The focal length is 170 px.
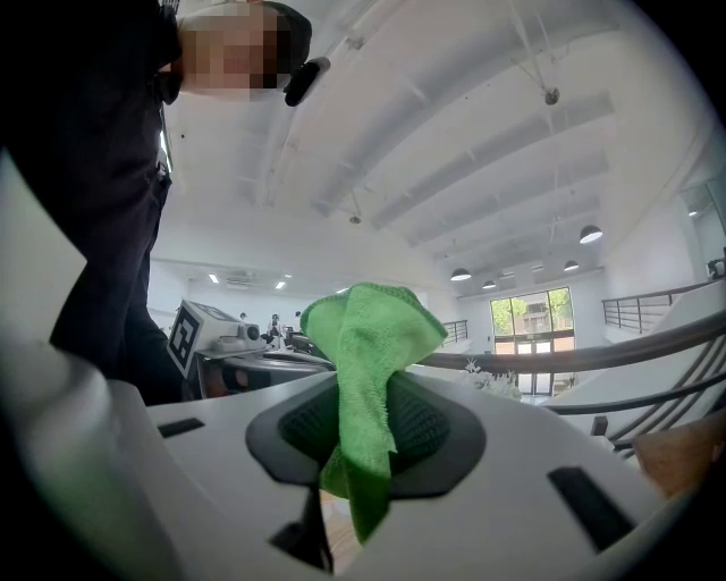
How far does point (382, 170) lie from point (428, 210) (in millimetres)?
1426

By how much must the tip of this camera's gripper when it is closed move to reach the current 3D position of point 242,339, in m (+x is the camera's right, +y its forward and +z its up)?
(-0.126, 0.050, -0.003)

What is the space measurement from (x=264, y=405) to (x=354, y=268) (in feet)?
11.39

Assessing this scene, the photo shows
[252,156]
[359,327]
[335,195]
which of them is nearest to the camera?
[359,327]

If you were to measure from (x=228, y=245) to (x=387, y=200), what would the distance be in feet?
9.82

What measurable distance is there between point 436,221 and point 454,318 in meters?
3.30

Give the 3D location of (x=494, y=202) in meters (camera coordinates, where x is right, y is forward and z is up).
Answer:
(2.713, 2.926, 1.802)

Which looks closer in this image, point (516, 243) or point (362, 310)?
point (362, 310)

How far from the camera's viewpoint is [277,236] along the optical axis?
2.75m

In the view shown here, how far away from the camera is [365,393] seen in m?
0.09

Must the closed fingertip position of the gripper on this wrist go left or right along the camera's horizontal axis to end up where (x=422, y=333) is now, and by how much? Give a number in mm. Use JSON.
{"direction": "right", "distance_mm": 43}

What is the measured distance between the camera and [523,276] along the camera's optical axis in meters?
4.08

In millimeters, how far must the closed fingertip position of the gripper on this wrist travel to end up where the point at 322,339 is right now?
29

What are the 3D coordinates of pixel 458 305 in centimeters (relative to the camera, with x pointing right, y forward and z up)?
(323.0, 553.7, -64.4)

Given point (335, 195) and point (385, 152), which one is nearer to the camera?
point (385, 152)

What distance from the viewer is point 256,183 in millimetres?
2197

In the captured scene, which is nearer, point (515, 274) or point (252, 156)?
point (252, 156)

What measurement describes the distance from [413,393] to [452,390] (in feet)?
0.06

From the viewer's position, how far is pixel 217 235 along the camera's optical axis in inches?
86.65

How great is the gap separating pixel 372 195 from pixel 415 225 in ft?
4.57

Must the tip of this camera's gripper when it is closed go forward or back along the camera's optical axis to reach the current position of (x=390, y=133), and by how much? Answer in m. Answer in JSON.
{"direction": "forward", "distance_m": 1.688}

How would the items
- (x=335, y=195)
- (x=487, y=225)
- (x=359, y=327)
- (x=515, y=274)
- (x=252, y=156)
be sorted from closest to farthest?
1. (x=359, y=327)
2. (x=252, y=156)
3. (x=335, y=195)
4. (x=487, y=225)
5. (x=515, y=274)

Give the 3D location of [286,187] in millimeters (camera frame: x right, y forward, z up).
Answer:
(-1348, 2512, 1686)

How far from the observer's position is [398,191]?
2970 millimetres

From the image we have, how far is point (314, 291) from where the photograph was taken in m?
4.81

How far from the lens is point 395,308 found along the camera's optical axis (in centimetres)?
10.4

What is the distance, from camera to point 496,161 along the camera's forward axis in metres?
2.02
